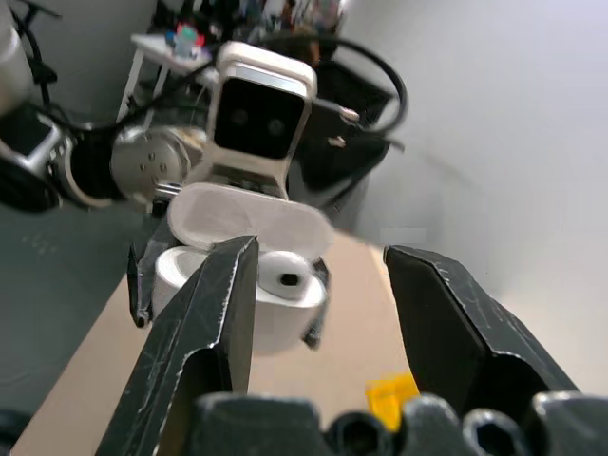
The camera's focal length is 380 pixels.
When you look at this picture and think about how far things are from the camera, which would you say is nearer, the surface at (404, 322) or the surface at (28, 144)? surface at (404, 322)
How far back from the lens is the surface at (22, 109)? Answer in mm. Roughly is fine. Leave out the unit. 290
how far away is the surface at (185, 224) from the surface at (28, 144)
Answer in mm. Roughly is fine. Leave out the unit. 244
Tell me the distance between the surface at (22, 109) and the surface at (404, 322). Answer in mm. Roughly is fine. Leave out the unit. 332
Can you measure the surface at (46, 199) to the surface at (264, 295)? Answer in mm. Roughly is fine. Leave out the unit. 276
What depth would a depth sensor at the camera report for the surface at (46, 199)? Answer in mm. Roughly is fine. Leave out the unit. 306
